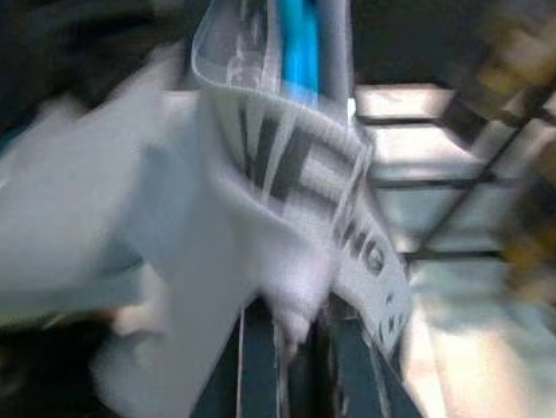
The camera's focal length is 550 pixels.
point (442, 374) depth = 32.5in
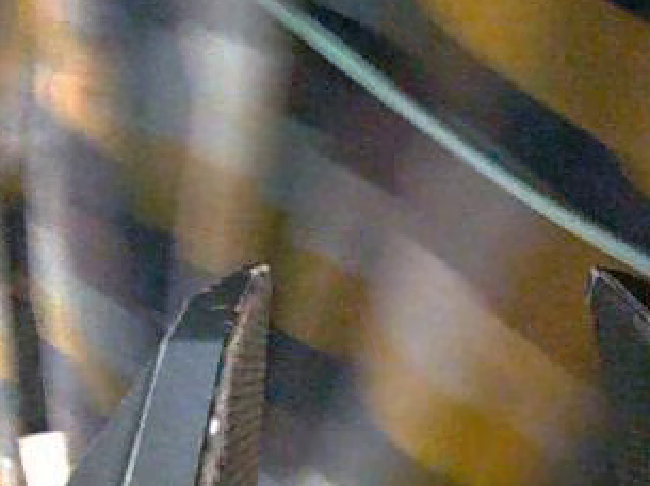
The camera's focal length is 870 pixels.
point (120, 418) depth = 3.2in
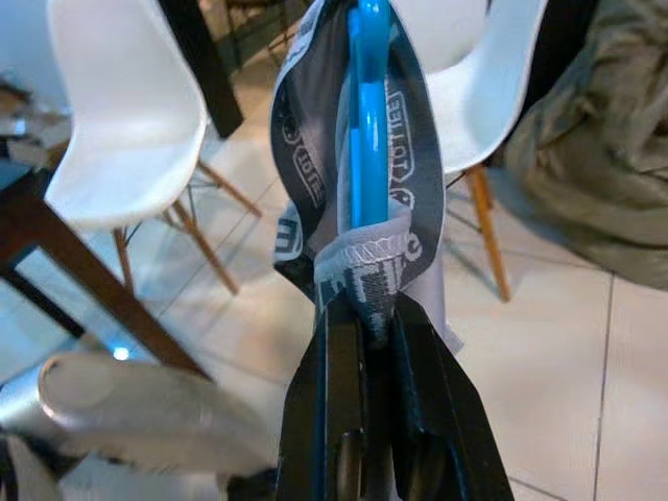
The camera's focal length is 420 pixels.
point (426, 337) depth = 3.1in
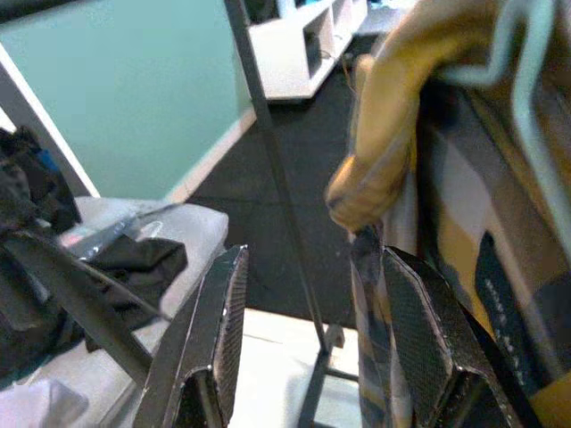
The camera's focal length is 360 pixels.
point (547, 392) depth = 3.2in
